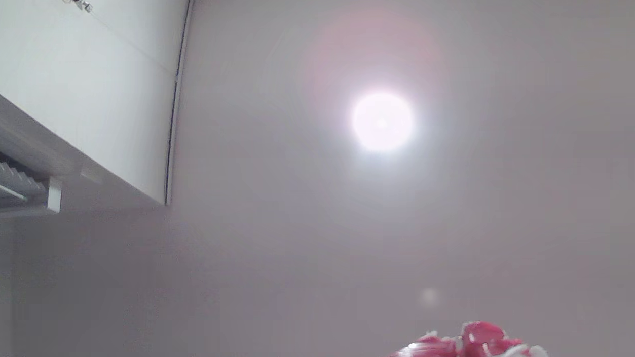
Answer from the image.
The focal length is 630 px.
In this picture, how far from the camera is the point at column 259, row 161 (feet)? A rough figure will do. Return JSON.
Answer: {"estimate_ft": 5}
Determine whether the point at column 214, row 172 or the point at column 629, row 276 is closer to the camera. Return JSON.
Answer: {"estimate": "point at column 629, row 276"}
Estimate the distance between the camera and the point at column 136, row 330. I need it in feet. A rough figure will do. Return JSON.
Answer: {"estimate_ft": 5}
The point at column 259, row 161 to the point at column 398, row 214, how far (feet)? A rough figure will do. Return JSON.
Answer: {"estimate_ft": 1}
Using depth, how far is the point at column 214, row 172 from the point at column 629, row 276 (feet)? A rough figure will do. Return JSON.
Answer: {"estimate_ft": 3}
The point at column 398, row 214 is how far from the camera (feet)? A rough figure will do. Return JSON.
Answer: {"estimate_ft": 4}
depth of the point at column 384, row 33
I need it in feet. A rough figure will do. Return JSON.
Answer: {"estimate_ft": 5}
